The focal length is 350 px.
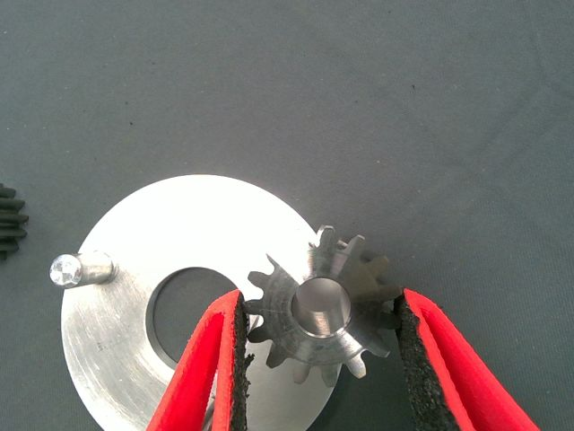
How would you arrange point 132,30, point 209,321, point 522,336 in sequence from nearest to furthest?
point 209,321 < point 522,336 < point 132,30

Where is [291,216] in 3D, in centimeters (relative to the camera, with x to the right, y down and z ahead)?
(0.1, -0.2, 15.9)

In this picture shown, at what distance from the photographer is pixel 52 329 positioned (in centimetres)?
17.2

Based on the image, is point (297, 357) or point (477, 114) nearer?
point (297, 357)

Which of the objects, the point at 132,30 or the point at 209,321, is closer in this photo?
the point at 209,321

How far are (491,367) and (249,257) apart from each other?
0.120 m

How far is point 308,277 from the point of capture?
0.087m

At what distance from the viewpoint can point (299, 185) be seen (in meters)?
0.166

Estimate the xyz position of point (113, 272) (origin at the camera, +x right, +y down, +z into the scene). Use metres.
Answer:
(-0.083, 0.024, 0.163)

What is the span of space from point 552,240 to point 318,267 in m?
0.130

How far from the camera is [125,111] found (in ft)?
0.575

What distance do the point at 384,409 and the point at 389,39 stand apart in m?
0.174

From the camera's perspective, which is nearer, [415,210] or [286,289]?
[286,289]

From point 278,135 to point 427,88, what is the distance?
0.074 metres

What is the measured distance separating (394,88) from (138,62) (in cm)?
13.0

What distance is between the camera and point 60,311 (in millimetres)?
172

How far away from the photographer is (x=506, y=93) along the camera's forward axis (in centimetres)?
16.0

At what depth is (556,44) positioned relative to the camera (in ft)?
0.521

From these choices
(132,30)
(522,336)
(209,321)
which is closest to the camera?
(209,321)

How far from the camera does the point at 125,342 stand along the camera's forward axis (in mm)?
163

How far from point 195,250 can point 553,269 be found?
0.536ft

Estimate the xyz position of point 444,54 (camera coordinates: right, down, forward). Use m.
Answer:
(0.074, -0.080, 0.163)

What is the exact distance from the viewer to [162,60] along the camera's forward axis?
17.5cm
